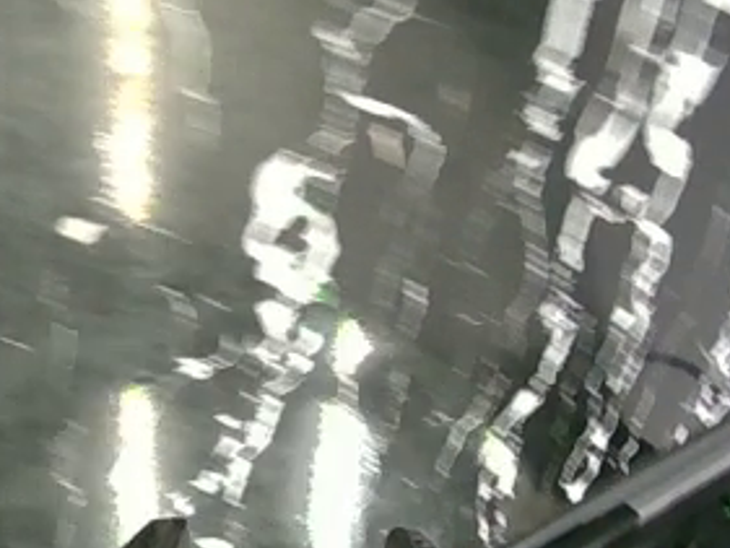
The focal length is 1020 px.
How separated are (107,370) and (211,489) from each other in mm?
63

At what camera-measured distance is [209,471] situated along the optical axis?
0.939ft

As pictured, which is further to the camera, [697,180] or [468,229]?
[697,180]

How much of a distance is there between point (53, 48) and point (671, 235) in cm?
27.9

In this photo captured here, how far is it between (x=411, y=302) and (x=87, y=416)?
0.364 feet

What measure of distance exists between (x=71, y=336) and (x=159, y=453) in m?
0.05

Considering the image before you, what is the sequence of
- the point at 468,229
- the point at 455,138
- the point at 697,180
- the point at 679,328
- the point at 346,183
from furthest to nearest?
the point at 679,328
the point at 697,180
the point at 468,229
the point at 455,138
the point at 346,183

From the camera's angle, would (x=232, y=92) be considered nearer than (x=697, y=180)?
Yes

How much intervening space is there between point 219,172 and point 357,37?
0.154 feet

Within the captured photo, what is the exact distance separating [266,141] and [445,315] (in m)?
0.11

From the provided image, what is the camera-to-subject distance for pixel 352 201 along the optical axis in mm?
278

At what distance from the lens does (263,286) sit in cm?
26.8

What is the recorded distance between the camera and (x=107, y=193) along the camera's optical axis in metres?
0.22

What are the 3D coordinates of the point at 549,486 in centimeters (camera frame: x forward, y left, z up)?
(44.5, -8.1, -9.4)

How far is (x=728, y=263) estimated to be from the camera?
45.9 centimetres

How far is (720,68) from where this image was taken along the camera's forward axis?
376mm

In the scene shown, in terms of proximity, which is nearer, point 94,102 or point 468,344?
point 94,102

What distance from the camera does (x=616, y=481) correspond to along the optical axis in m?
0.50

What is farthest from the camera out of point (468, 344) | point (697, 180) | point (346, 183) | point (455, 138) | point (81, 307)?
point (697, 180)

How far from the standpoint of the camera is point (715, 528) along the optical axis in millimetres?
571

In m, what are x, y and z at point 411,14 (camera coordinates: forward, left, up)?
(0.262, -0.011, 0.063)

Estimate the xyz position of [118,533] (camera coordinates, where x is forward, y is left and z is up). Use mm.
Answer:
(272, 69, -72)

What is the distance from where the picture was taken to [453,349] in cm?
34.3
